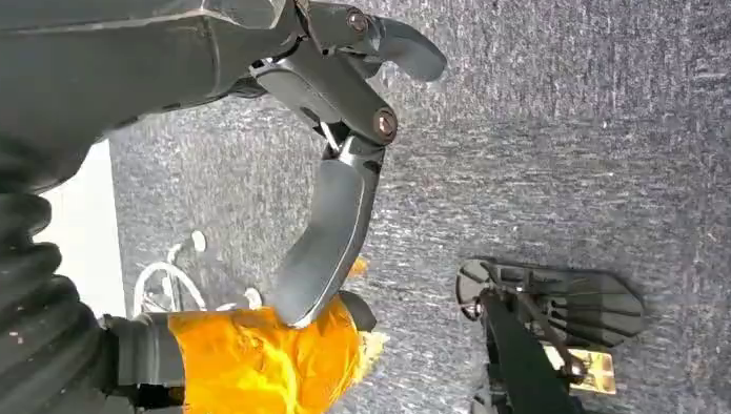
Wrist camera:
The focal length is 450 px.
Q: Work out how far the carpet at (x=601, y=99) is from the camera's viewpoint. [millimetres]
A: 533 millimetres
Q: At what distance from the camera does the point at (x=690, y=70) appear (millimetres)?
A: 480 millimetres
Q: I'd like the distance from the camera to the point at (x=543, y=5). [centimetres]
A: 55 centimetres
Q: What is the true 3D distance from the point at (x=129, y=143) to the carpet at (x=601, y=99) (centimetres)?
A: 106 centimetres
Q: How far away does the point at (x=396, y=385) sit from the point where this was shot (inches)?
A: 31 inches
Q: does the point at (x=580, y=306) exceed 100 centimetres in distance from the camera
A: No
